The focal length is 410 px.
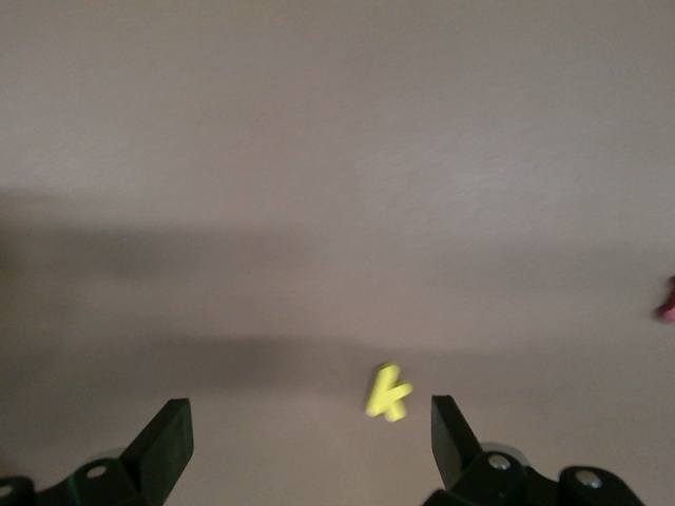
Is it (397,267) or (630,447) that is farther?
(630,447)

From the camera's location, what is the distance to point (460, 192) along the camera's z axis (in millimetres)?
263

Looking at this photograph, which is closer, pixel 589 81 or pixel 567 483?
pixel 567 483

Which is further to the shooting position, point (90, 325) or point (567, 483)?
point (90, 325)

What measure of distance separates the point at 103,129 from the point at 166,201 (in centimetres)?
5.7

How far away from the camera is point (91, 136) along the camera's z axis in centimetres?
24.6

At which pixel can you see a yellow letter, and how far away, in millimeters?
(387, 394), 268 millimeters

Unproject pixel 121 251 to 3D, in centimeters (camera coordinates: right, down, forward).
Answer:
(-13.6, -0.2, 25.3)

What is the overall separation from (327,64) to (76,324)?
22.6 centimetres

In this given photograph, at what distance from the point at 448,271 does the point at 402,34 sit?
152mm

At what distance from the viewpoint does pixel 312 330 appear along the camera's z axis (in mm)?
266

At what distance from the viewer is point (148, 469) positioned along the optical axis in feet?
0.377

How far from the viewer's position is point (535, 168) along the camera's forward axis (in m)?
0.265

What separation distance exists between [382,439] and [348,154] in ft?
0.625

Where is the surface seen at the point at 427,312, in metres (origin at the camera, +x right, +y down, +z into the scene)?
(0.058, 0.038, 0.269)

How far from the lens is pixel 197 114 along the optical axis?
24.8cm

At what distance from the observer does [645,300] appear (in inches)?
10.99

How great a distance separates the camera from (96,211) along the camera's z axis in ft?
0.820
